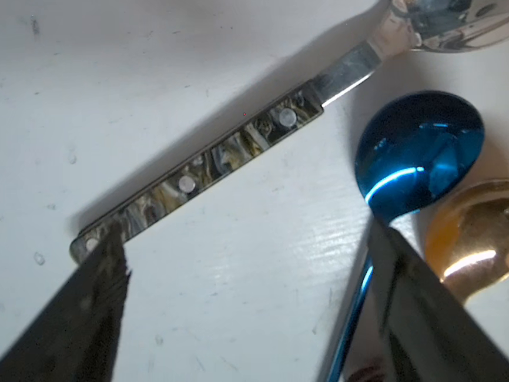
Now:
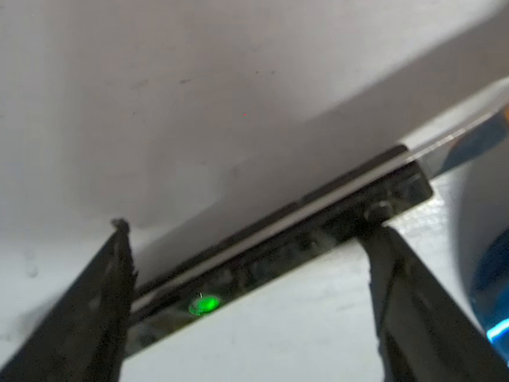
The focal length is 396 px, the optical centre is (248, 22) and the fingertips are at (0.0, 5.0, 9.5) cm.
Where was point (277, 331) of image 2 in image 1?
[233, 204]
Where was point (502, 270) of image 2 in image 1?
[368, 148]
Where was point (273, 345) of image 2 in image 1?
[231, 215]
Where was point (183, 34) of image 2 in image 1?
[175, 2]
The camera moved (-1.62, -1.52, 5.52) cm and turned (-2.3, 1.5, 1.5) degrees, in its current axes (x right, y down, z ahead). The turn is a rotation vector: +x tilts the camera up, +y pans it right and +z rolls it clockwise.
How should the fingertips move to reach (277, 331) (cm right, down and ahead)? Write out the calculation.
Match in image 1: (233, 204)
Lens distortion: small
Without the rotation = (233, 204) rotated by (2.3, -1.5, -1.5) degrees = (227, 186)
Disparity in y = 186 - 331 = -145 px
Pixels from centre = 186 - 22 = 164 px
Depth = (focal length × move down - pixels from centre × move ahead) / disparity = (396 × (-1.52) - 164 × 5.52) / (-145) = (-601.92 - 905.28) / (-145) = -1507.2 / (-145) = 10.4 cm
Right of the camera ≈ 0.8 cm
Down from the camera ≈ 7.6 cm
From the fingertips = (right, down, depth) - fingertips = (0.8, 7.6, 10.4) - (0.0, 5.0, 9.5) = (0.8, 2.6, 0.9) cm
Between the fingers? no
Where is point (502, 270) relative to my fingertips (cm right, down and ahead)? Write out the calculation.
Match in image 1: (368, 148)
Lens distortion: small
Without the rotation = (368, 148) rotated by (2.3, -1.5, -1.5) degrees = (358, 127)
Disparity in x = 358 - 502 = -144 px
Pixels from centre = 358 - 248 = 110 px
Depth = (focal length × move right - pixels from centre × move ahead) / disparity = (396 × (-1.62) - 110 × 5.52) / (-144) = (-641.52 - 607.2) / (-144) = -1248.72 / (-144) = 8.7 cm
Right of the camera ≈ 5.6 cm
Down from the camera ≈ 5.1 cm
From the fingertips = (right, down, depth) - fingertips = (5.6, 5.1, 8.7) - (0.0, 5.0, 9.5) = (5.6, 0.1, -0.8) cm
Between the fingers? no
